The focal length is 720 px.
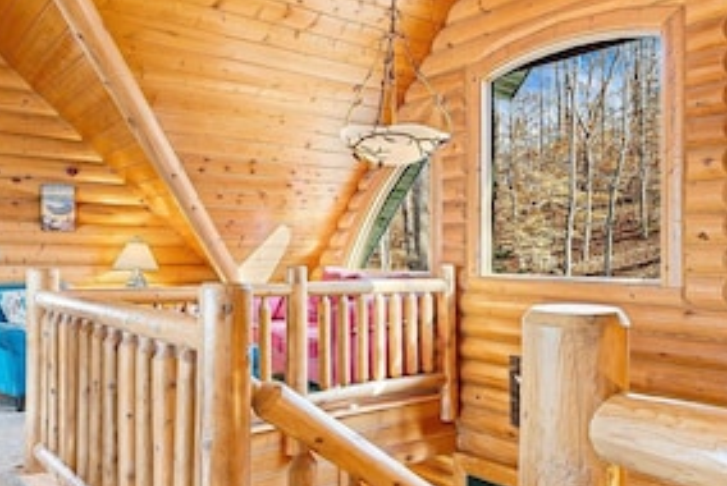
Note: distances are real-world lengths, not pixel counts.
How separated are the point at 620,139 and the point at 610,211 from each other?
0.44m

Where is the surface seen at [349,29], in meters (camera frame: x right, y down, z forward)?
(-0.06, -1.42, 4.86)

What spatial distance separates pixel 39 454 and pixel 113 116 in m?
2.60

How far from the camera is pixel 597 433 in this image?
28.2 inches

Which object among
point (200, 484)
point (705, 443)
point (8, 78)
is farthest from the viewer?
point (8, 78)

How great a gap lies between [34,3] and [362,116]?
2.22 metres

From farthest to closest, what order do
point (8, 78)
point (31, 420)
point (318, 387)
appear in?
1. point (8, 78)
2. point (318, 387)
3. point (31, 420)

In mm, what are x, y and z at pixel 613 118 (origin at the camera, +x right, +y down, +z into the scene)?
(1568, -764, 4338)

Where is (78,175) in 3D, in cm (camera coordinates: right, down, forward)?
(-225, -53, 603)

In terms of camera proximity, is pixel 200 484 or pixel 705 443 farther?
pixel 200 484

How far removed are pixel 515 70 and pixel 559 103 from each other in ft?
1.43

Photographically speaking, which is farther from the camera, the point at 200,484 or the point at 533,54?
the point at 533,54

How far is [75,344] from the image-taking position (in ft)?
9.46

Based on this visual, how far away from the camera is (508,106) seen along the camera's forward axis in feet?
16.3

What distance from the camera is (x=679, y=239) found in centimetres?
377

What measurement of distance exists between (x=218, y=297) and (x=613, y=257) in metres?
3.22

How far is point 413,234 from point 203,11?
2472mm

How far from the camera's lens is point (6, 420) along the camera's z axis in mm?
4601

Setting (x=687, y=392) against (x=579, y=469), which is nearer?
(x=579, y=469)

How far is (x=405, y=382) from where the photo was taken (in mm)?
4811

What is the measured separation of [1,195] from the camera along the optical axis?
5737 mm

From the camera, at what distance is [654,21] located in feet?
13.0

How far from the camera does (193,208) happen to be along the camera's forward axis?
5.28 m
